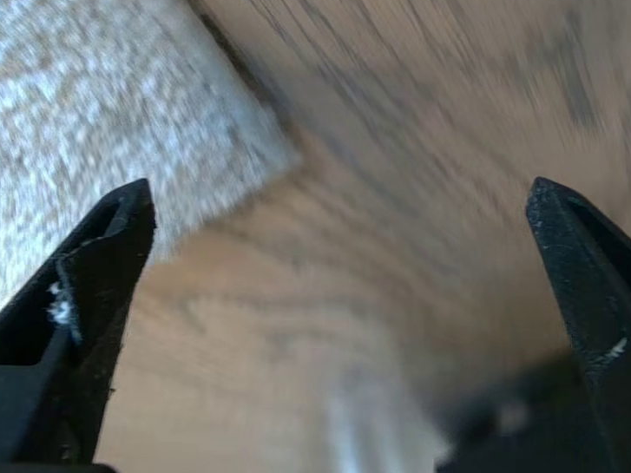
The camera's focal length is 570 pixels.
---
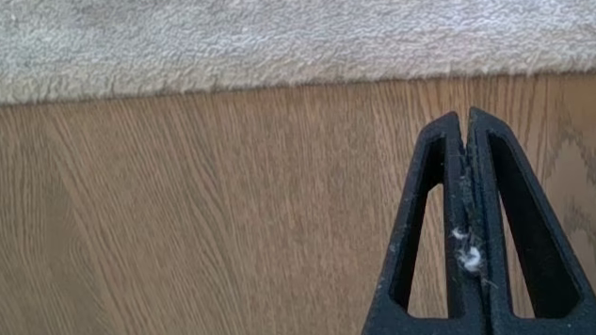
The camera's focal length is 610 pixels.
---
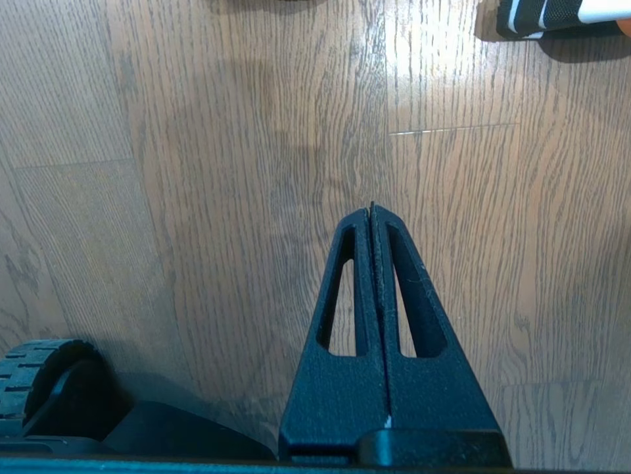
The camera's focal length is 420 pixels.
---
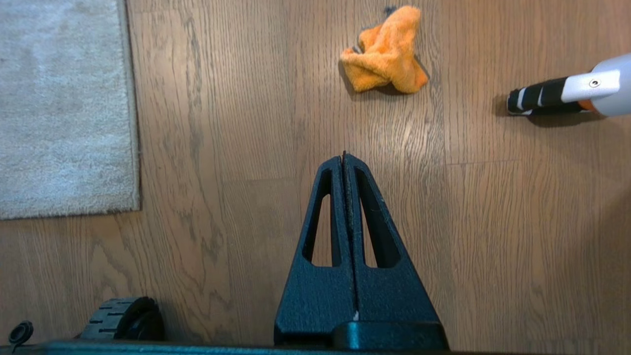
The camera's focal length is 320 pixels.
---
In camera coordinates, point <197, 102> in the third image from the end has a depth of 18.6 inches.
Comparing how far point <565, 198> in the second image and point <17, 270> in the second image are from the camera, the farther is point <17, 270> in the second image.
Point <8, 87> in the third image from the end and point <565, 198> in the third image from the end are 16.7 inches apart.
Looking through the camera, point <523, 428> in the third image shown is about 20.5 inches away.
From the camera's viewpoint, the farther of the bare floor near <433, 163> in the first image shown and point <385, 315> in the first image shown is point <385, 315> in the first image shown.
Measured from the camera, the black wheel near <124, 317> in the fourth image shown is 18.0 inches away.
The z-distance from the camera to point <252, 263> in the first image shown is 9.8 inches.
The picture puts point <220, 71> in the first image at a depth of 6.3 inches.
